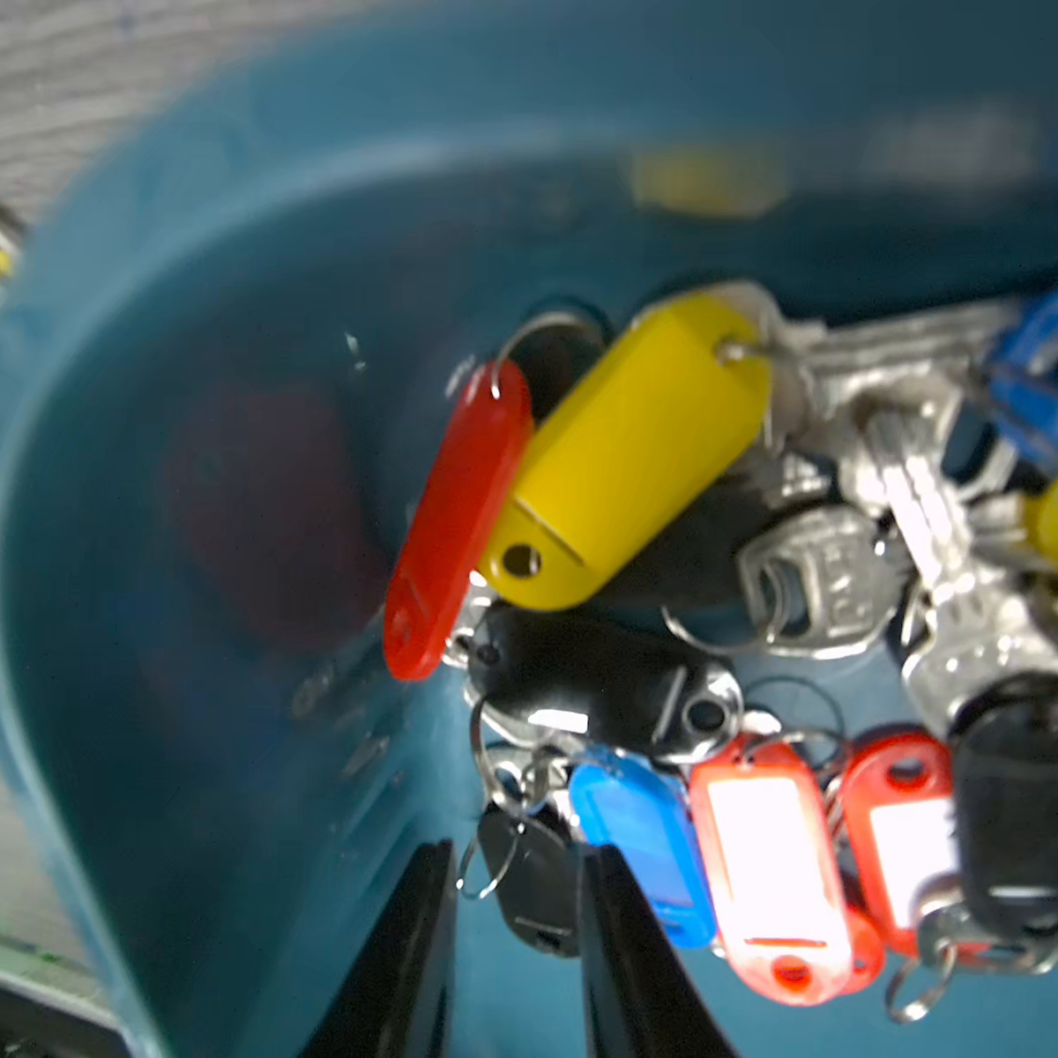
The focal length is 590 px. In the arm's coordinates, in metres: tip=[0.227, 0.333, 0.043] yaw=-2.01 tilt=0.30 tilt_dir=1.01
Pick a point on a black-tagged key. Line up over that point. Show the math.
Black-tagged key: at (573, 674)
Spot straight below the gripper: (569, 769)
Error right in the image ≈ 0.001 m
Error up in the image ≈ 0.022 m
Image right, in the arm's axes = (cos(yaw), sin(yaw)) = (cos(-2.01), sin(-2.01)) = (-0.425, -0.905)
Image up, in the arm's axes = (-sin(yaw), cos(yaw)) = (0.905, -0.425)
Move = error right · image right + error up · image up = 0.001 · (-0.425, -0.905) + 0.022 · (0.905, -0.425) = (0.019, -0.010) m
New position = tip + move = (0.227, 0.333) + (0.019, -0.010) = (0.246, 0.323) m
Distance to move = √(0.019² + (-0.010)²) = 0.021 m
Lined up before the move (within 0.02 m)? 0.021 ≥ 0.02, so no
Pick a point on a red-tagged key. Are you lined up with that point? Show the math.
Red-tagged key: at (491, 424)
Spot straight below the gripper: (569, 769)
Error right in the image ≈ -0.009 m
Error up in the image ≈ 0.066 m
Image right, in the arm's axes = (cos(yaw), sin(yaw)) = (cos(-2.01), sin(-2.01)) = (-0.425, -0.905)
Image up, in the arm's axes = (-sin(yaw), cos(yaw)) = (0.905, -0.425)
Move = error right · image right + error up · image up = -0.009 · (-0.425, -0.905) + 0.066 · (0.905, -0.425) = (0.064, -0.020) m
New position = tip + move = (0.227, 0.333) + (0.064, -0.020) = (0.291, 0.313) m
Distance to move = √(0.064² + (-0.020)²) = 0.067 m
Lined up (within 0.02 m)? 0.067 ≥ 0.02, so no
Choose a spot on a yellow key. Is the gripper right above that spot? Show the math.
Yellow key: at (661, 416)
Spot straight below the gripper: (569, 769)
Error right in the image ≈ 0.013 m
Error up in the image ≈ 0.068 m
Image right, in the arm's axes = (cos(yaw), sin(yaw)) = (cos(-2.01), sin(-2.01)) = (-0.425, -0.905)
Image up, in the arm's axes = (-sin(yaw), cos(yaw)) = (0.905, -0.425)
Move = error right · image right + error up · image up = 0.013 · (-0.425, -0.905) + 0.068 · (0.905, -0.425) = (0.056, -0.041) m
New position = tip + move = (0.227, 0.333) + (0.056, -0.041) = (0.283, 0.292) m
Distance to move = √(0.056² + (-0.041)²) = 0.069 m
Lined up (within 0.02 m)? 0.069 ≥ 0.02, so no
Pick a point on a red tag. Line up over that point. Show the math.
Red tag: at (802, 945)
Spot straight below the gripper: (569, 769)
Error right in the image ≈ 0.047 m
Error up in the image ≈ -0.027 m
Image right, in the arm's axes = (cos(yaw), sin(yaw)) = (cos(-2.01), sin(-2.01)) = (-0.425, -0.905)
Image up, in the arm's axes = (-sin(yaw), cos(yaw)) = (0.905, -0.425)
Move = error right · image right + error up · image up = 0.047 · (-0.425, -0.905) + (-0.027) · (0.905, -0.425) = (-0.044, -0.031) m
New position = tip + move = (0.227, 0.333) + (-0.044, -0.031) = (0.183, 0.302) m
Distance to move = √((-0.044)² + (-0.031)²) = 0.054 m
Lined up before the move (within 0.02 m)? 0.054 ≥ 0.02, so no
